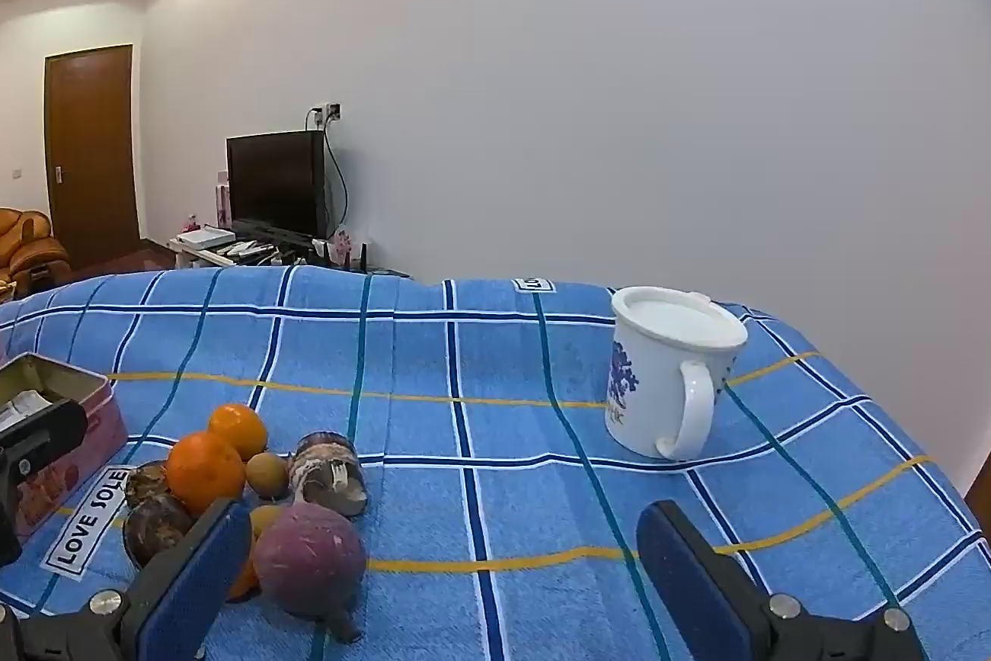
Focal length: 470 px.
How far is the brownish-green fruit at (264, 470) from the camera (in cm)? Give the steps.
Real size ≈ 2.6 cm
Edges: (252, 457), (284, 492)
Size in pixels = sqrt((284 - 252)^2 + (492 - 457)^2) = 47 px
Distance = focal length * real size / size in pixels = 470 * 2.6 / 47 = 26.0 cm
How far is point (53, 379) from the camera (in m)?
0.296
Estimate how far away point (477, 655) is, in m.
0.172
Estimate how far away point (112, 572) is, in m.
0.184
